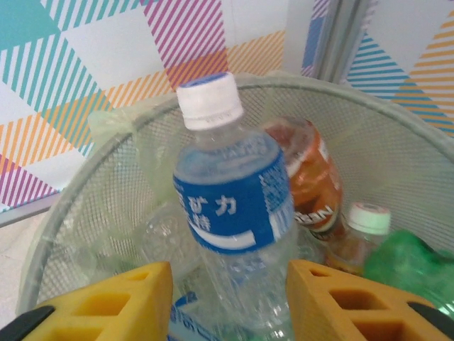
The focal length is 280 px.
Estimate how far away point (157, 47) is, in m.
0.341
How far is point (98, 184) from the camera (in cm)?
18.1
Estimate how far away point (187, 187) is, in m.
0.140
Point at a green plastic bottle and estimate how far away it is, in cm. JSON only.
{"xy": [406, 264], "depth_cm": 15.4}
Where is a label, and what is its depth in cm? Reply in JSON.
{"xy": [240, 216], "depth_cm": 13.6}
